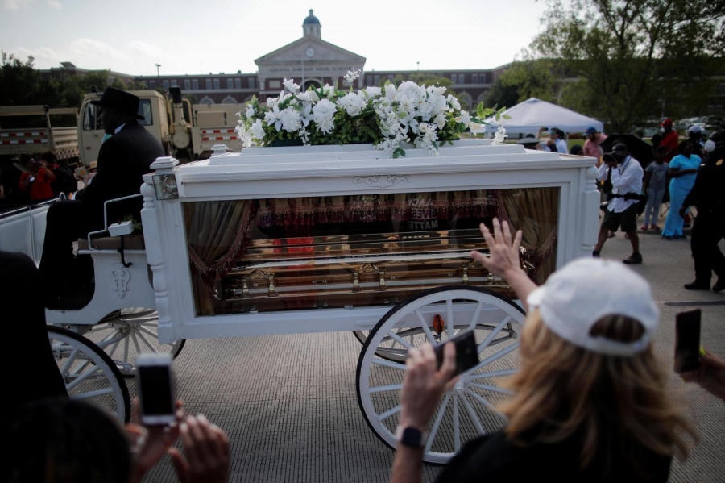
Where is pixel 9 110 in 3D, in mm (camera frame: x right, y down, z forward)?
(-10702, -3954, 15117)

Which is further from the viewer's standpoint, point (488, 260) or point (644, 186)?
point (644, 186)

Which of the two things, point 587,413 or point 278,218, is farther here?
point 278,218

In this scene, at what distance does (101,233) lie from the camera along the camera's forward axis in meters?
3.16

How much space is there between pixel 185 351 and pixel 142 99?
35.6 feet

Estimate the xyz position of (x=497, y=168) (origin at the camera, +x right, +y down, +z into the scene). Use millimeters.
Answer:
(737, -396, 2725)

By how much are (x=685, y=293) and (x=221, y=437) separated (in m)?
6.03

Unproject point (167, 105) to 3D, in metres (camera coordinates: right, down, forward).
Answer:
(-5.72, -3.99, 14.61)

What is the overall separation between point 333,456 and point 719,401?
2665 mm

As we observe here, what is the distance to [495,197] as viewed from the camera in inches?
116

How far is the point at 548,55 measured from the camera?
21406 millimetres

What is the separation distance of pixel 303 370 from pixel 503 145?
7.72 feet

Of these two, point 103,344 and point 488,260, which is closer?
point 488,260

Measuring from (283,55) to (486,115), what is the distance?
70679 millimetres

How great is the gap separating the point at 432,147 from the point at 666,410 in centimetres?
239

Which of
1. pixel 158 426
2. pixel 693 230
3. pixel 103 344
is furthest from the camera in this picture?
pixel 693 230

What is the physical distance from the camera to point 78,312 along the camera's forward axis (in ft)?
10.2

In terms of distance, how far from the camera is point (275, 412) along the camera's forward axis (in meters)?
3.50

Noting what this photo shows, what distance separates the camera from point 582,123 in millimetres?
14367

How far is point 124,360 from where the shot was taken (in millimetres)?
4086

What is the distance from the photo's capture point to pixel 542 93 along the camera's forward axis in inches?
953

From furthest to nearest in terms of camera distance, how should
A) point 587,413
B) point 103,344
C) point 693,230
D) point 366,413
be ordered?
point 693,230
point 103,344
point 366,413
point 587,413

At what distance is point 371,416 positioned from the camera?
107 inches
